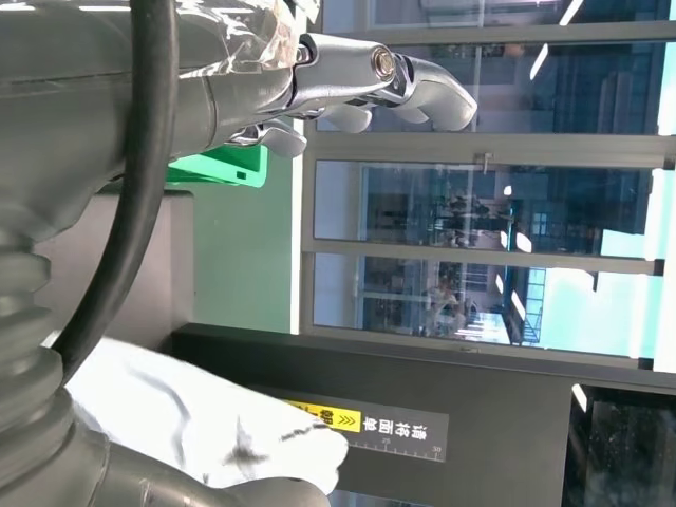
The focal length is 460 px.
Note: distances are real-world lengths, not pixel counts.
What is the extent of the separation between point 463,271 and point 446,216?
1.072 feet

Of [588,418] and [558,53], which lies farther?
[558,53]

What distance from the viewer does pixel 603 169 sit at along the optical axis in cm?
222.4

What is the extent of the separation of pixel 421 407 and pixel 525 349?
7.373 ft

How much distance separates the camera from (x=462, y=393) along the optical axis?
0.426 m

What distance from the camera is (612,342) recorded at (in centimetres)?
228.6

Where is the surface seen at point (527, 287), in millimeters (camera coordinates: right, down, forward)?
(1022, 185, 2416)

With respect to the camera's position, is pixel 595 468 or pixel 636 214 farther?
pixel 636 214

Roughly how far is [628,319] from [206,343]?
7.862 feet

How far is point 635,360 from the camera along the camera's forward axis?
2240 mm

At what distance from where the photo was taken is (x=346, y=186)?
8.968 feet

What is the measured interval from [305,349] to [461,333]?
2250 mm

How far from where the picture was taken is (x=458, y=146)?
245.2cm

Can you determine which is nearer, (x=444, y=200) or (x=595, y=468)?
(x=595, y=468)

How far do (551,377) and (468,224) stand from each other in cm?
217.7

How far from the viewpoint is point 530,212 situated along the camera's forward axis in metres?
2.372

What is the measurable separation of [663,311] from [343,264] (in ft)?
5.473

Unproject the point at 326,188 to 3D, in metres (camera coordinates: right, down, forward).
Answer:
(-0.063, -0.392, 2.785)

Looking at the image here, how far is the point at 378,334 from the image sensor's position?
2750 mm

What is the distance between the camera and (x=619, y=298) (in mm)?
2257

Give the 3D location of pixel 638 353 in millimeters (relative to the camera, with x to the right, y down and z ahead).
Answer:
(1530, 509, 2244)
